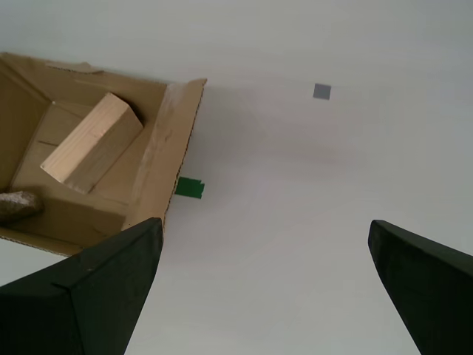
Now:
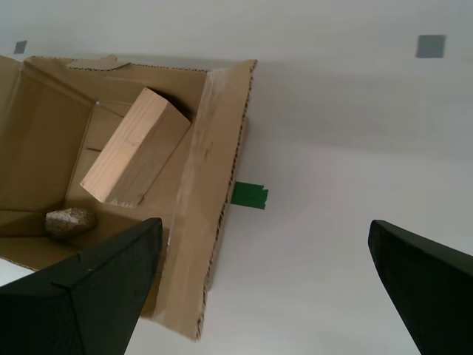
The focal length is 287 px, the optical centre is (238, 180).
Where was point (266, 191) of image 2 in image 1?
[203, 184]
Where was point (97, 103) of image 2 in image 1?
[54, 102]
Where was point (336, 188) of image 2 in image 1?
[256, 184]
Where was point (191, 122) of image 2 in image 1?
[143, 126]
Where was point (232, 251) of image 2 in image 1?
[172, 232]
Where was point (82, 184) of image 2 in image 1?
[42, 166]
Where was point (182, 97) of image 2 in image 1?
[140, 104]
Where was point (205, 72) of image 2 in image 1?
[165, 85]
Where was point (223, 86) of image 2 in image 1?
[181, 95]
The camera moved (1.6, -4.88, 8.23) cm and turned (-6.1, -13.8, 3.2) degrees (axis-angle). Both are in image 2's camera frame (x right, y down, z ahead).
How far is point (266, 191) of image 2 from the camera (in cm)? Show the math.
Same point in image 1: (203, 184)
Lens distortion: small
With the camera's turn undone = (203, 184) rotated by (6.1, 13.8, -3.2) degrees = (272, 153)
Shift in y = 153 - 191 = -38 px
Pixels from centre = 153 - 180 = -27 px
Depth = (focal length · move down - pixels from centre · move ahead) / shift = (287 · (-4.88) - (-27) · 8.23) / (-38) = (-1400.56 - (-222.21)) / (-38) = -1178.35 / (-38) = 31.0 cm
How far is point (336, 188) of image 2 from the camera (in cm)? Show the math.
Same point in image 1: (256, 184)
Lens distortion: small
With the camera's turn undone = (256, 184) rotated by (6.1, 13.8, -3.2) degrees = (327, 150)
Shift in y = 150 - 188 = -38 px
Pixels from centre = 150 - 180 = -30 px
Depth = (focal length · move down - pixels from centre · move ahead) / shift = (287 · (-4.88) - (-30) · 8.23) / (-38) = (-1400.56 - (-246.9)) / (-38) = -1153.66 / (-38) = 30.4 cm
